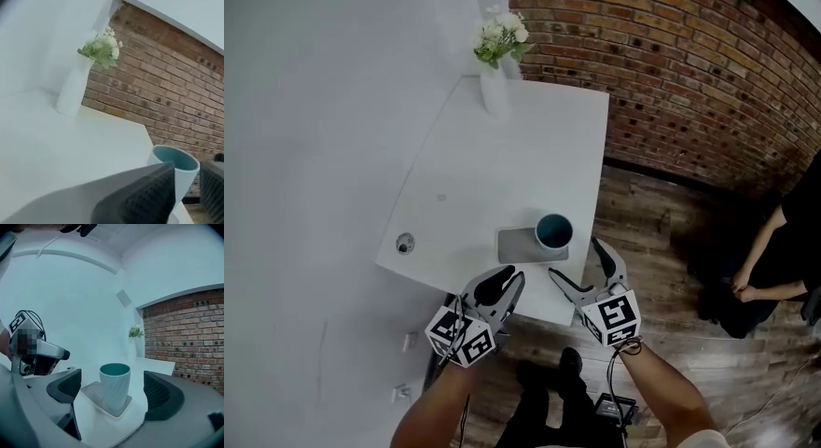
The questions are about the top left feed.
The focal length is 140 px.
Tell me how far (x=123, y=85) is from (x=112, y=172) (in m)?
0.650

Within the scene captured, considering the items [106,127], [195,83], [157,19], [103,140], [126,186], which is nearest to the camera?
[126,186]

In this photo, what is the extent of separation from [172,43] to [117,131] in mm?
676

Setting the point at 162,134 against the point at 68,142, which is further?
the point at 162,134

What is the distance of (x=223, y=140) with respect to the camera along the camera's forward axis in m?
0.974

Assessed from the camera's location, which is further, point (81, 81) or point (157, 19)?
point (157, 19)

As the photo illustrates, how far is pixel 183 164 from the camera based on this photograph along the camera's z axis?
0.205 meters

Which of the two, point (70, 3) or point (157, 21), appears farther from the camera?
point (157, 21)

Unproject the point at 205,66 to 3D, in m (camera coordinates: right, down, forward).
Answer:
(0.639, -0.335, 0.845)

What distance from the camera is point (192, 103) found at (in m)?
0.918

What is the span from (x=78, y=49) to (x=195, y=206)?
5.128 feet

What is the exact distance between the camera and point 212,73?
0.852 m

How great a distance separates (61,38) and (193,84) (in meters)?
0.849

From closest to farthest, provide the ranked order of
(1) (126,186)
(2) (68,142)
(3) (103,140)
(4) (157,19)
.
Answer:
1. (1) (126,186)
2. (2) (68,142)
3. (3) (103,140)
4. (4) (157,19)

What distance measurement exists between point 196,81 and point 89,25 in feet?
2.498

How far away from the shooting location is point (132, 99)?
37.02 inches

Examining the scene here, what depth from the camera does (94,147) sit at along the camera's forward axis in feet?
1.462

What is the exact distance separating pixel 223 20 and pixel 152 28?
498 mm

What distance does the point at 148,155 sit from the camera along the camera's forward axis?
1.520ft

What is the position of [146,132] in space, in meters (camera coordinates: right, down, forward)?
(0.153, 0.100, 0.675)

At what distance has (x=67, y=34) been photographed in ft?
2.265

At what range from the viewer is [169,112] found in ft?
3.094

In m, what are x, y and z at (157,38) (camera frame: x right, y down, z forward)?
(0.257, -0.475, 0.836)
